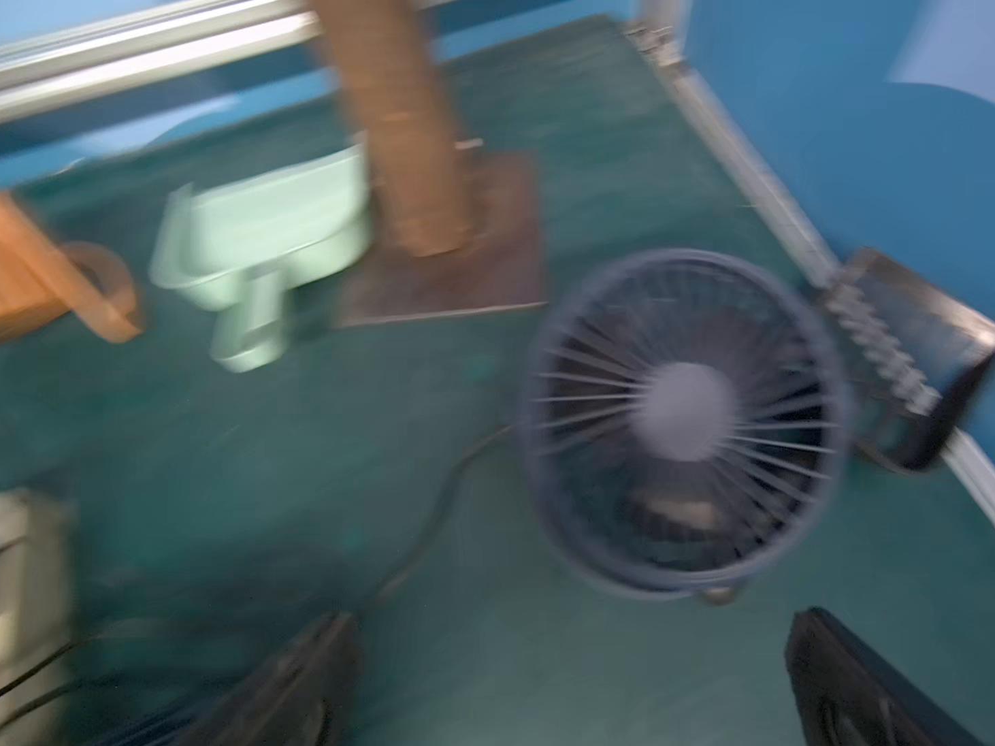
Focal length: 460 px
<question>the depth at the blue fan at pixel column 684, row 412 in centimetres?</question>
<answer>18.9 centimeters.</answer>
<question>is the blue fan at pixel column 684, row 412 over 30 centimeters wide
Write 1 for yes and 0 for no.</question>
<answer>0</answer>
